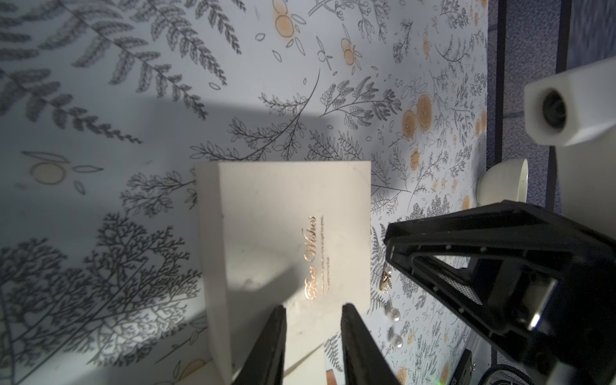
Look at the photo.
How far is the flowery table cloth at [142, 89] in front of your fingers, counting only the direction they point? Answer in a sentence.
In the gripper's forward direction, the gap from the tips to the flowery table cloth at [142, 89] measures 35 mm.
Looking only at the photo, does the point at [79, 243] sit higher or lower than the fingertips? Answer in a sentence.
In the photo, the point at [79, 243] appears higher than the fingertips.
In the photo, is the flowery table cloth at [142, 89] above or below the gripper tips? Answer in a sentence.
In the photo, the flowery table cloth at [142, 89] is above the gripper tips.
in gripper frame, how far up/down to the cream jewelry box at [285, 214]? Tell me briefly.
Move 37 mm up.
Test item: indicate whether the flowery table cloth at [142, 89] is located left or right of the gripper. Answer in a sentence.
To bring the tool in line with the flowery table cloth at [142, 89], nudge it left.
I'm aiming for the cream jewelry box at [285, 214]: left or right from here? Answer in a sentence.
The lateral correction needed for the cream jewelry box at [285, 214] is to the left.
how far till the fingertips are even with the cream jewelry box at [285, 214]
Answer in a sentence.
The forward offset of the cream jewelry box at [285, 214] from the gripper's fingertips along the tool axis is 18 mm.
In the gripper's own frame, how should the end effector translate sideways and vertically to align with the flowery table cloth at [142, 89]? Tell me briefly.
Shift 69 mm left and 83 mm up.
